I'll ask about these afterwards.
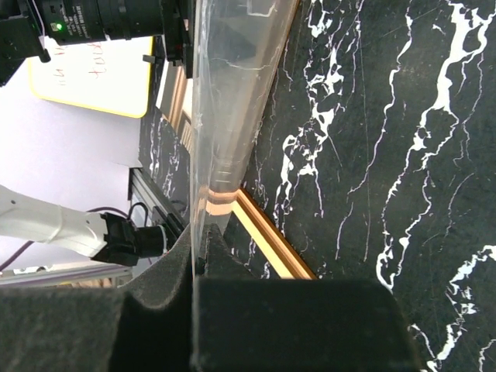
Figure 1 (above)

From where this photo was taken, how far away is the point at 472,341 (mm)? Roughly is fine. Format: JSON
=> {"result_mm": 212}
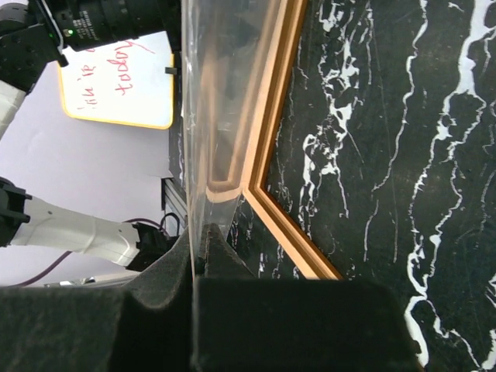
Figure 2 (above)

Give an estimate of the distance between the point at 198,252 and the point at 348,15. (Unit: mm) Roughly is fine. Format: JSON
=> {"result_mm": 259}
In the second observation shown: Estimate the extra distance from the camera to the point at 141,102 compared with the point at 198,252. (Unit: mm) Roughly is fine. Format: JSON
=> {"result_mm": 616}
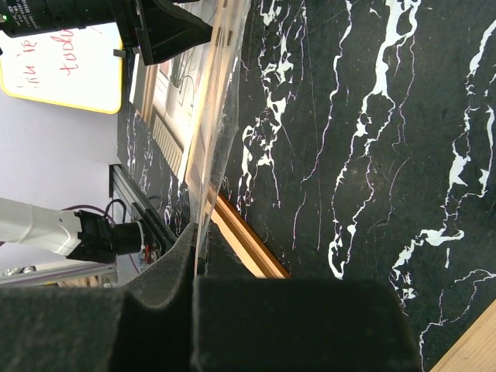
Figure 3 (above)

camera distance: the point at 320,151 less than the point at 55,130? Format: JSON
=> {"result": true}
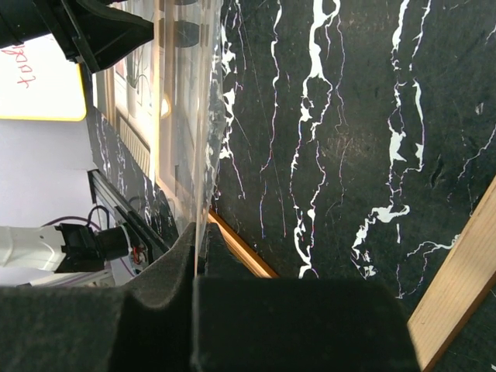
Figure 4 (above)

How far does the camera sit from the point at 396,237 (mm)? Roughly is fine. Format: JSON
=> {"result_mm": 194}
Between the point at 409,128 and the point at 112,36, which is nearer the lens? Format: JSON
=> {"result": "point at 409,128"}
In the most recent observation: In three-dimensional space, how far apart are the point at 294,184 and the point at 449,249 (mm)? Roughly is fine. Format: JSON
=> {"result_mm": 107}
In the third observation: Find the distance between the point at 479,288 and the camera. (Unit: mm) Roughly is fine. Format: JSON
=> {"result_mm": 180}
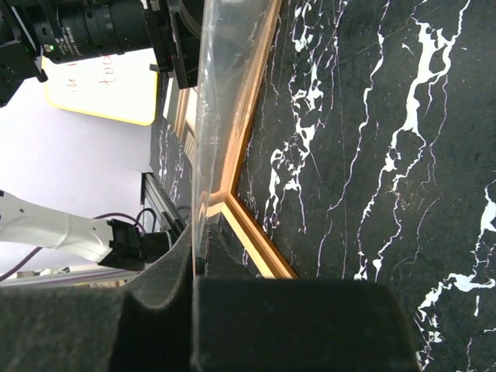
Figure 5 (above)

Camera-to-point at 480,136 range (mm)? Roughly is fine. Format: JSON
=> {"result_mm": 182}
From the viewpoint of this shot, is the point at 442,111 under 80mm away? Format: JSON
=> {"result": false}
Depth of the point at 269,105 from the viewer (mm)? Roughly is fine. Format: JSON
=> {"result_mm": 355}
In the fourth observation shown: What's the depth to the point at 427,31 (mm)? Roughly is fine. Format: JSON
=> {"result_mm": 159}
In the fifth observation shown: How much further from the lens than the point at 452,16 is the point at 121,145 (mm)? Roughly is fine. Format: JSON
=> {"result_mm": 664}
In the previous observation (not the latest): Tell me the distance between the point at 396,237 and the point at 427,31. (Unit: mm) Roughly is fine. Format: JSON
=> {"result_mm": 104}
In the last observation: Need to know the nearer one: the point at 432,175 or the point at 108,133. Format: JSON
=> {"result": "point at 432,175"}
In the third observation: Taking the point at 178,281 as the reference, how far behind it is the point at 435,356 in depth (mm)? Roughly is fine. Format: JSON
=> {"result_mm": 120}
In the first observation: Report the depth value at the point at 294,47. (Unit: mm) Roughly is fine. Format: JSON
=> {"result_mm": 337}
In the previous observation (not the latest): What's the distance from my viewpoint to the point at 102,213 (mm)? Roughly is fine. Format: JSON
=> {"result_mm": 855}
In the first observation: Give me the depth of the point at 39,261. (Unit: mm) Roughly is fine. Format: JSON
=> {"result_mm": 785}
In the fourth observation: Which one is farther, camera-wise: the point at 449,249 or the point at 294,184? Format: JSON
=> {"result": "point at 294,184"}
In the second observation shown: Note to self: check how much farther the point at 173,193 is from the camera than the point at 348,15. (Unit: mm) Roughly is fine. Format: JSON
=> {"result_mm": 566}
